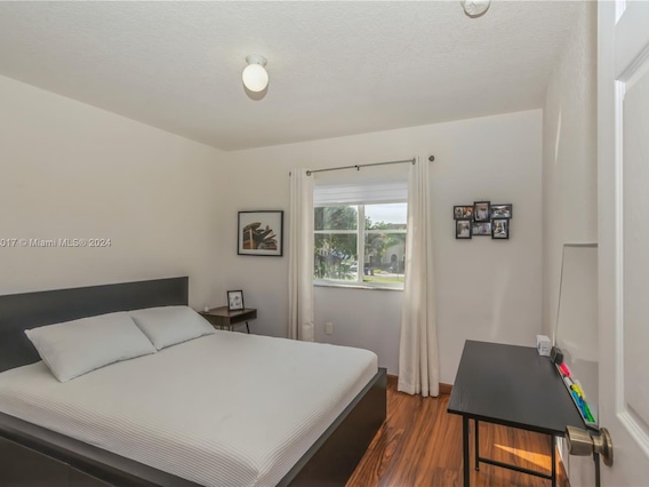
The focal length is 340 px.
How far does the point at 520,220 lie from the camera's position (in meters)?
2.93

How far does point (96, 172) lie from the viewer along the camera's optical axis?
9.57 feet

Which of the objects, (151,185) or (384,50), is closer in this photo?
(384,50)

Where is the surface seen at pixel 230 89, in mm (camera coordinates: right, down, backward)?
(-699, -1141, -2551)

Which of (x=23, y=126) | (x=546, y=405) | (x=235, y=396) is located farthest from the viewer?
(x=23, y=126)

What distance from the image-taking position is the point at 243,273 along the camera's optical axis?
4197 mm

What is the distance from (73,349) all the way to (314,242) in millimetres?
2363

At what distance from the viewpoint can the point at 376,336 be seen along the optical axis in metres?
3.50

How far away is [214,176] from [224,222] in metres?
0.57

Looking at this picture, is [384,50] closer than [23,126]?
Yes

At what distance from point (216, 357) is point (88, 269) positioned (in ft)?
4.47

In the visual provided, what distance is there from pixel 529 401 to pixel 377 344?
7.06 ft

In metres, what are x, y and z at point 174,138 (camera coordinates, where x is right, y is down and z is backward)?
(-1.58, -1.10, -3.63)

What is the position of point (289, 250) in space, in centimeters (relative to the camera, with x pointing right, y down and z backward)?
(-39, 8, -386)

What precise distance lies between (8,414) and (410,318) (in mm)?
2898

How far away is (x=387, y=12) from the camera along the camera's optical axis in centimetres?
167

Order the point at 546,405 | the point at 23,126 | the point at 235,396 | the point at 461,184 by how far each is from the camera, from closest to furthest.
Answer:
the point at 546,405, the point at 235,396, the point at 23,126, the point at 461,184

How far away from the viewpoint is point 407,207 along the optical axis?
3311mm

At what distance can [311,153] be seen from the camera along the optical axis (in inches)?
151

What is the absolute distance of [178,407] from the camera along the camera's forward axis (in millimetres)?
1721

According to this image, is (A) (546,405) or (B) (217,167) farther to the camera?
(B) (217,167)

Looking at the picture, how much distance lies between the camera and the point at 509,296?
296 centimetres

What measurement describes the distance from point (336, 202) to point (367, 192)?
0.37 meters
